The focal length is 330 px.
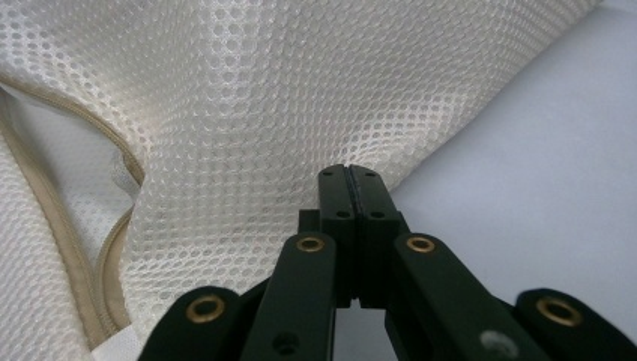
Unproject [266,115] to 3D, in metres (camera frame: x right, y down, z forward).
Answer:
(-0.016, -0.020, 0.102)

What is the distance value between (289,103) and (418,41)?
0.07 meters

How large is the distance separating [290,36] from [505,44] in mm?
119

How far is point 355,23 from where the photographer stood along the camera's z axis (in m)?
0.11

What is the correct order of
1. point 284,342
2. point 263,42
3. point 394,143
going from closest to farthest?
point 284,342 → point 263,42 → point 394,143

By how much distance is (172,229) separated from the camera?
109 mm

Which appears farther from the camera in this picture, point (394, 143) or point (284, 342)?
point (394, 143)

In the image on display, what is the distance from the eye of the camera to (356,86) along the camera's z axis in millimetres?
139

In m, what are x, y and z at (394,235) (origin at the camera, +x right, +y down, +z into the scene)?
(0.018, 0.013, 0.078)

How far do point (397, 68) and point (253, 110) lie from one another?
7.5cm

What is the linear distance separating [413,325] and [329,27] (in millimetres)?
89

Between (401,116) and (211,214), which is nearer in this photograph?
(211,214)

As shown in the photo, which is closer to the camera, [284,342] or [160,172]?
[284,342]

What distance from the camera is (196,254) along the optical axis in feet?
0.36

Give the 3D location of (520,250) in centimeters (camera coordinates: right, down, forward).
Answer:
(8.2, 2.8, 13.1)

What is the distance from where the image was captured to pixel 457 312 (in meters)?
0.05

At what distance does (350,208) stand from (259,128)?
0.04 metres

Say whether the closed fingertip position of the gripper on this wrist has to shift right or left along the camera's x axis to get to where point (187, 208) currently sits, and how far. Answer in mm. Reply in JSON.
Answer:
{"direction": "left", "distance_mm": 52}

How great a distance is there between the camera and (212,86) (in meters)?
0.10

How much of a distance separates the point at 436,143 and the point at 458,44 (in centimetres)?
4.6

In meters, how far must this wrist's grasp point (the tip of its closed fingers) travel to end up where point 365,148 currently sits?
0.04

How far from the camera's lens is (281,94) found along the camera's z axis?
0.335 ft

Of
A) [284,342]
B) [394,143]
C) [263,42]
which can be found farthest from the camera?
[394,143]

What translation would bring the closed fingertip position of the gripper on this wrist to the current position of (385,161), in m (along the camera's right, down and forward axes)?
(0.020, -0.014, 0.026)

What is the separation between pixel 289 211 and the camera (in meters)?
0.12

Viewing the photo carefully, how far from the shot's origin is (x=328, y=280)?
6.1cm

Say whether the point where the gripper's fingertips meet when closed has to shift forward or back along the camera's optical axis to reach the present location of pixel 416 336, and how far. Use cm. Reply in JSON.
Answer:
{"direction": "back", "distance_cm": 4.5}
